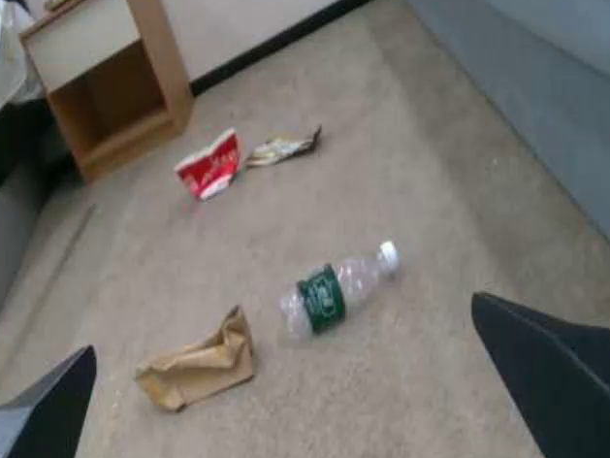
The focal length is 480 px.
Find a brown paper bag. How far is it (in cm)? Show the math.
Pixel: (189, 376)
Opposite edges: (153, 400), (250, 337)
Span in the image = √((250 - 153)² + (400 - 337)²) = 116 px
True span ≈ 16.3 cm
Depth = focal length × true span / span in the image = 480 × 16.3 / 116 = 67.4 cm
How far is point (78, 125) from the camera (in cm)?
167.3
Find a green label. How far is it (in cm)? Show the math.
Pixel: (321, 293)
Opposite edges: (304, 305), (341, 292)
Span in the image = √((341 - 304)² + (305 - 292)²) = 39 px
True span ≈ 5.1 cm
Depth = focal length × true span / span in the image = 480 × 5.1 / 39 = 62.8 cm
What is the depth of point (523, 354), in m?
0.107
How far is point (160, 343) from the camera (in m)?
0.827
